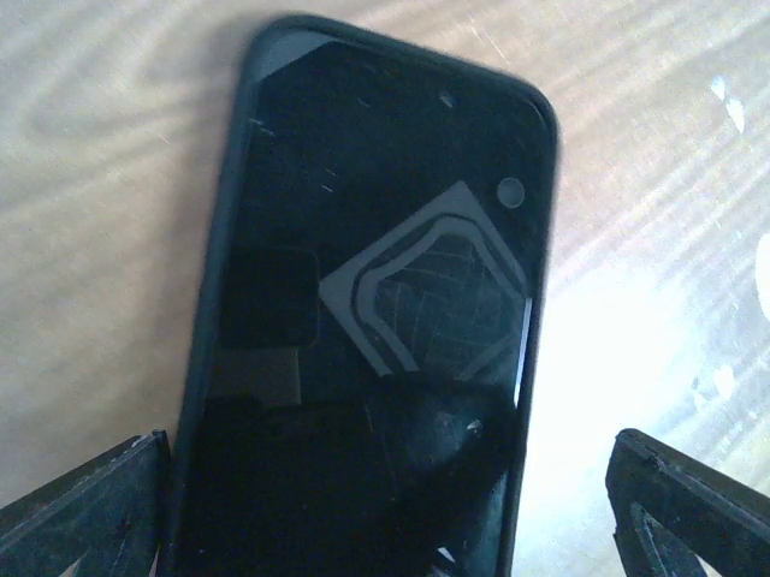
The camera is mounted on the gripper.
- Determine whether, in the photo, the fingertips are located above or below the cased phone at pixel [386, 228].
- Below.
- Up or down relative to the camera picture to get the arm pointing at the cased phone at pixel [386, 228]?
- Up.
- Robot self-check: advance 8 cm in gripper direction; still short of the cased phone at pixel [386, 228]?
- No.
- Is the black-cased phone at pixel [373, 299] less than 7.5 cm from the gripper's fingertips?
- Yes.
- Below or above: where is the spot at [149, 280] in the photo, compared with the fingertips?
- Above.
